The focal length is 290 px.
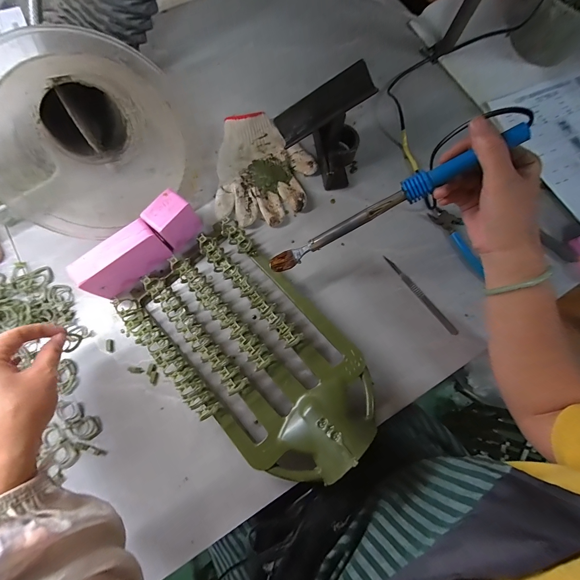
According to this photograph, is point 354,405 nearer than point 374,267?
Yes

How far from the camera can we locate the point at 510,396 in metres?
0.345

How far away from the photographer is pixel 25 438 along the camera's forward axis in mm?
237

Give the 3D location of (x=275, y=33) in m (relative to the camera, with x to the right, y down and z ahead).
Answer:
(-0.030, -0.508, 0.574)

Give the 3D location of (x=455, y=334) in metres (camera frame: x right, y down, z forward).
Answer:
(0.229, 0.062, 0.402)

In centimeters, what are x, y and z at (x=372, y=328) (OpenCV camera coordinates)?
(11.5, 5.4, 40.8)

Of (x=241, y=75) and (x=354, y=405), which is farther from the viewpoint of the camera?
(x=241, y=75)

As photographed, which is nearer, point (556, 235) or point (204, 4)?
point (556, 235)

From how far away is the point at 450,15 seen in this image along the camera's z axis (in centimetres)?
56.3

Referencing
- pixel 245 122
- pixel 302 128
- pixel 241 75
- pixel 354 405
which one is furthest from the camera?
pixel 241 75

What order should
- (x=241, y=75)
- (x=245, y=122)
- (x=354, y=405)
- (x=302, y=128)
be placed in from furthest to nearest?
1. (x=241, y=75)
2. (x=245, y=122)
3. (x=302, y=128)
4. (x=354, y=405)

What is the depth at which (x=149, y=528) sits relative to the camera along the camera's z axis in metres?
0.339

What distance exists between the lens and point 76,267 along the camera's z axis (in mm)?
347

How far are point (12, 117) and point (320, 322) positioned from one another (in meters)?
0.401

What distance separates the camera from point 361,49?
1.834ft

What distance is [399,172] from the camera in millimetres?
477

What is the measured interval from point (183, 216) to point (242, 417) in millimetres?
272

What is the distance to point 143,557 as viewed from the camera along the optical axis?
33.2cm

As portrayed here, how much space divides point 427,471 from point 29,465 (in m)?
0.394

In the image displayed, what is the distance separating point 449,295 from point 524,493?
24.0cm

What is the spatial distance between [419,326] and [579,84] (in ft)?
2.050

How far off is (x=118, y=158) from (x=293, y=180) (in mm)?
262

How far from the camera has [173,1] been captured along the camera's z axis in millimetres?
574
